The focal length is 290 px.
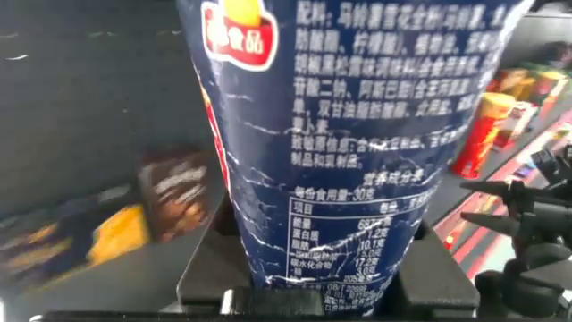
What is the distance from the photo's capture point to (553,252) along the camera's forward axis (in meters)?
0.408

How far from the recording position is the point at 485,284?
0.523m

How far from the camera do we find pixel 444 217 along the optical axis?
0.600 m

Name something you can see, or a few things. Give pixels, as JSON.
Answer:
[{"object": "can", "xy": [349, 143]}]

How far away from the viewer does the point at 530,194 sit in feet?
1.379

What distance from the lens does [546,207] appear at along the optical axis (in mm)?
403

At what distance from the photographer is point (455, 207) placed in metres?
0.636
